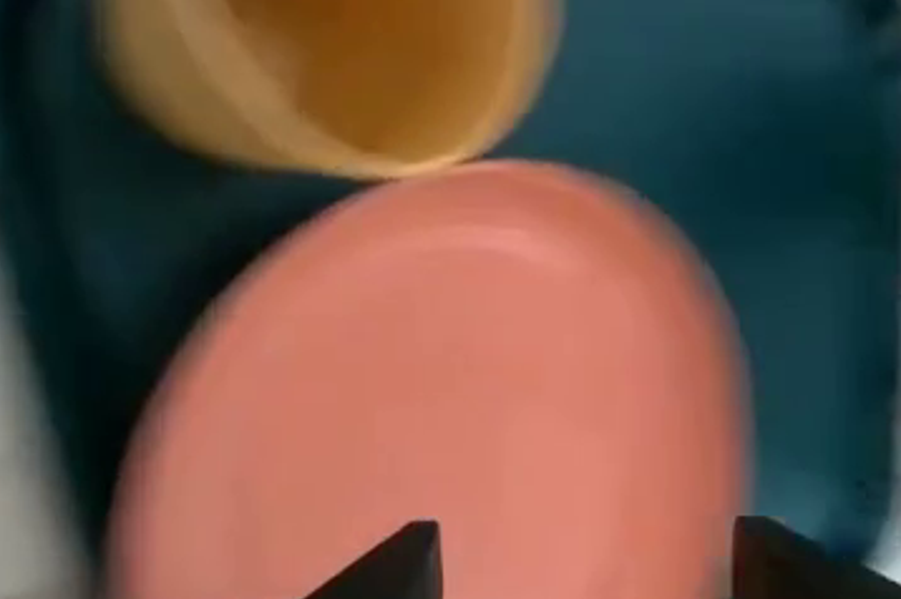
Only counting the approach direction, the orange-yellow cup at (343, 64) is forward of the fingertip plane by 0.134 m.
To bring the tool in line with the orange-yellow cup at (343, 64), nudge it left.
